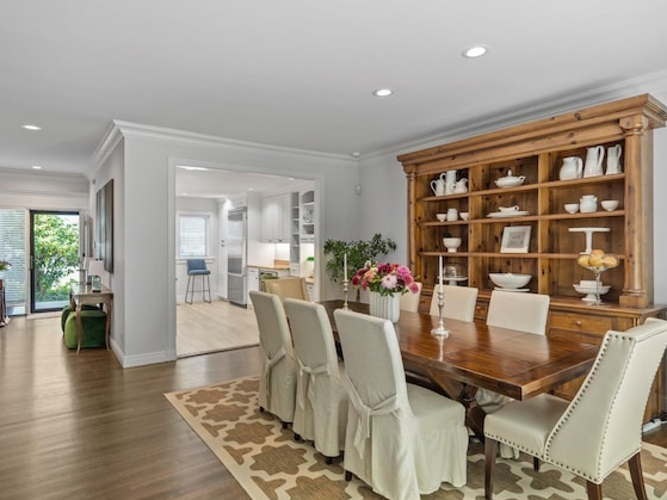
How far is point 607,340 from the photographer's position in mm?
1788

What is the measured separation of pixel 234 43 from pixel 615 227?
3329mm

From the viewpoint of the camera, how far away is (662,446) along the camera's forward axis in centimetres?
277

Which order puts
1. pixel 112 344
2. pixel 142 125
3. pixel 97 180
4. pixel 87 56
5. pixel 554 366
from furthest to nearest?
pixel 97 180 > pixel 112 344 > pixel 142 125 > pixel 87 56 > pixel 554 366

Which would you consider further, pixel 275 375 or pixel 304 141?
pixel 304 141

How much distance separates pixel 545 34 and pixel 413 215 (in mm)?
2593

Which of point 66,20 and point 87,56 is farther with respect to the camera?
point 87,56

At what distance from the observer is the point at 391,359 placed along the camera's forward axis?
2054 millimetres

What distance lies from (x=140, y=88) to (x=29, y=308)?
6253 millimetres

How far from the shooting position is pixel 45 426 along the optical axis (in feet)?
10.2

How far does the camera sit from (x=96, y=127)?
4588mm

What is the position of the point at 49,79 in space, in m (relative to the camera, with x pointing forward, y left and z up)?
(3.22, 2.14, 1.29)

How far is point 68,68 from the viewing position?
9.91 feet

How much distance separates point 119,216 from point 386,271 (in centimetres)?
327

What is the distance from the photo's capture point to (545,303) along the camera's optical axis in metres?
2.90

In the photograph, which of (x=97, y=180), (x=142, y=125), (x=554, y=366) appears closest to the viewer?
(x=554, y=366)

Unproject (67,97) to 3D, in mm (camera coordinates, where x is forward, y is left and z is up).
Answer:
(3625, 2259, 1297)

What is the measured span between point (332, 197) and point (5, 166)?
5.50m

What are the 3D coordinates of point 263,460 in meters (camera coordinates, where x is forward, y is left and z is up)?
(2.61, 0.43, -1.28)

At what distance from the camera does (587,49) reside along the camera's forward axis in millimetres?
2766

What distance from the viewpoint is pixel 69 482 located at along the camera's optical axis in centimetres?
238

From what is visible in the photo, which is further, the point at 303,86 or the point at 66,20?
the point at 303,86

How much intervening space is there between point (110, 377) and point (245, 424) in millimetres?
1868
